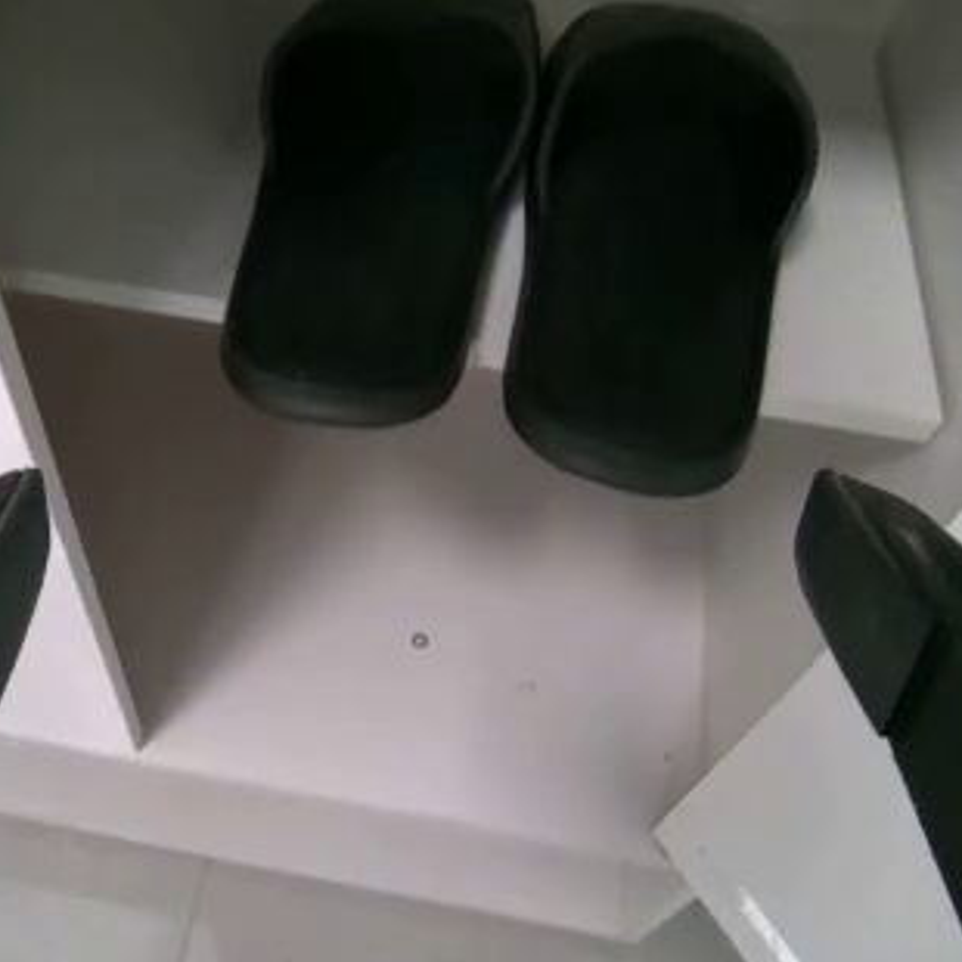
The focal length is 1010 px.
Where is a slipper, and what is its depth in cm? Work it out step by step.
Position in the image: (404, 72)
Endpoints: (263, 184), (499, 223)
Size in pixels = √((499 - 263)² + (223 - 184)²) = 239 px
Actual size ≈ 8.5 cm
Distance = focal length × actual size / size in pixels = 1010 × 8.5 / 239 = 35.9 cm
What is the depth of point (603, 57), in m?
0.352
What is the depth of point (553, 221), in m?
0.355
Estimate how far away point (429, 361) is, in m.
0.338
